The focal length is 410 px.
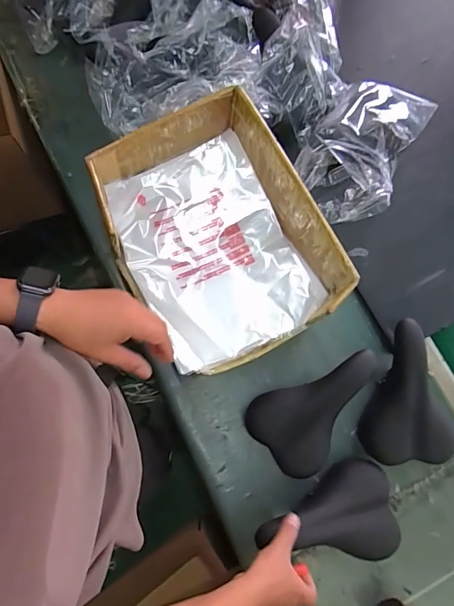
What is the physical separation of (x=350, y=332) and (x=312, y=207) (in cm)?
30.8

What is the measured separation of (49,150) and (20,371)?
686mm

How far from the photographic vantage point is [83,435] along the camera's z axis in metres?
0.398

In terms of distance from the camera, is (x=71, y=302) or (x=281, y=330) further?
(x=281, y=330)

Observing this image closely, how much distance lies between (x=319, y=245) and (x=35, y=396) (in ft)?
1.638

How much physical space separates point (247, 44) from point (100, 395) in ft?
2.473

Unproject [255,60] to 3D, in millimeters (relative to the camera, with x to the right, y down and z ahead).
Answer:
(55, -489, 817)

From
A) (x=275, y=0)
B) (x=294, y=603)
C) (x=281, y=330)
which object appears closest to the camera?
(x=294, y=603)

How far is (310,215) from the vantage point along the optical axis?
2.182 feet

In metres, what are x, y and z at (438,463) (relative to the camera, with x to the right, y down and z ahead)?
(0.382, 0.290, 0.776)

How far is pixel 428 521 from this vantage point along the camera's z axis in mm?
793

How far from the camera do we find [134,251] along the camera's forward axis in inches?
29.84

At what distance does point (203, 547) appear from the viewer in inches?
43.80

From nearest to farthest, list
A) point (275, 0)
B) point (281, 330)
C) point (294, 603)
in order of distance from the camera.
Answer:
1. point (294, 603)
2. point (281, 330)
3. point (275, 0)

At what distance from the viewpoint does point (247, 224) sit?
31.10 inches

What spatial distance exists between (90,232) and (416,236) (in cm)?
72.0

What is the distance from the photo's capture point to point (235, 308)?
2.521ft

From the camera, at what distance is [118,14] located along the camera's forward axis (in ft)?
2.696

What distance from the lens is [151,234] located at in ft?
2.530

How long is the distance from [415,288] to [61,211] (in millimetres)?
907

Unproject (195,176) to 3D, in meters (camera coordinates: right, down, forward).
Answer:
(-0.064, -0.249, 0.795)

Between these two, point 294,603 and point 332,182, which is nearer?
point 294,603

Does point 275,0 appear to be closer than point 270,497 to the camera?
No
